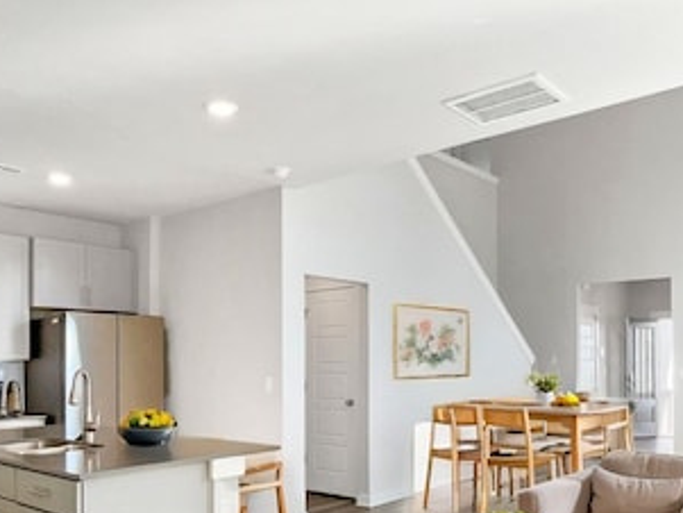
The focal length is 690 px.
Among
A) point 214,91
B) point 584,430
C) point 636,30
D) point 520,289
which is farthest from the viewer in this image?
point 520,289

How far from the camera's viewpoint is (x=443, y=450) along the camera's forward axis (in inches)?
223

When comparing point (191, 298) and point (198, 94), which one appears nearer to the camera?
point (198, 94)

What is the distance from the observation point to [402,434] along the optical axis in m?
6.07

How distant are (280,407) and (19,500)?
223 cm

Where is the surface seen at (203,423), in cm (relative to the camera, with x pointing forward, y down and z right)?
(568, 140, -113)

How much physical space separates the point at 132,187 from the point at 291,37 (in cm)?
281

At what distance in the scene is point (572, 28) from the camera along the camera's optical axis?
8.83ft

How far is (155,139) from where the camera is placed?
4171mm

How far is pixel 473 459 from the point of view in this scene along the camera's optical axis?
552 centimetres

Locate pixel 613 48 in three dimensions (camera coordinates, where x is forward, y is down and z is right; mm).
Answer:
(2848, -849, 1135)

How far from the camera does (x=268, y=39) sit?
2860 millimetres

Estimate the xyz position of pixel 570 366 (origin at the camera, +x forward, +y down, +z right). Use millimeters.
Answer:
(8766, 1472, 3053)

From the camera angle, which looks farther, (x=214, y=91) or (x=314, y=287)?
(x=314, y=287)

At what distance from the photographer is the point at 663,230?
8.09 m

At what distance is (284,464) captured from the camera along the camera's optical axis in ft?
16.5

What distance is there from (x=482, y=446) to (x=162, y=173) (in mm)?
3137

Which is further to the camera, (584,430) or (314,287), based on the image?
(314,287)

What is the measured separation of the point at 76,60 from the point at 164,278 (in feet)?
11.1

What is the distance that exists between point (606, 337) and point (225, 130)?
7608 mm

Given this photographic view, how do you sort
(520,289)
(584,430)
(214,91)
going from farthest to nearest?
1. (520,289)
2. (584,430)
3. (214,91)

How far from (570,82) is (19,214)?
4773 millimetres

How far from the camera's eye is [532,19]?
263 cm
